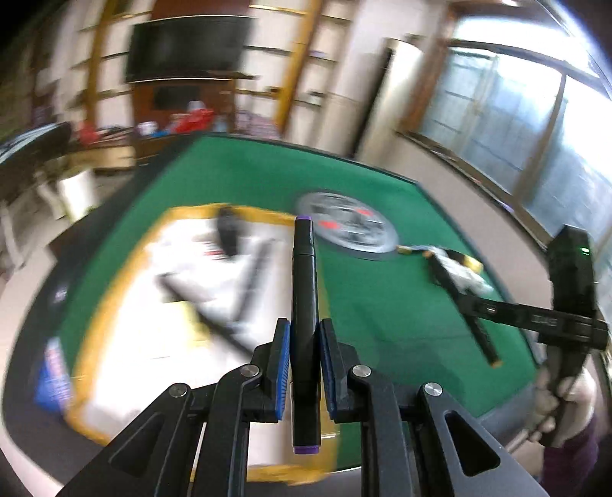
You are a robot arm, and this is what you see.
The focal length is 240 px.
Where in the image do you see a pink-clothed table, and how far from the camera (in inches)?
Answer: I can't spot any pink-clothed table.
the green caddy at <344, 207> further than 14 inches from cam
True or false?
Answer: This image doesn't seem to have a green caddy in it.
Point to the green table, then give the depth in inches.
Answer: <375, 290>, 12.4 inches
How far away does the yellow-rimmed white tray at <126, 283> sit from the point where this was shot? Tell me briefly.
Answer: Measured from the camera, the yellow-rimmed white tray at <126, 283> is 7.4 inches away.
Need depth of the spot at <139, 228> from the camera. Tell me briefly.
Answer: The spot at <139, 228> appears at a camera distance of 10.8 inches.
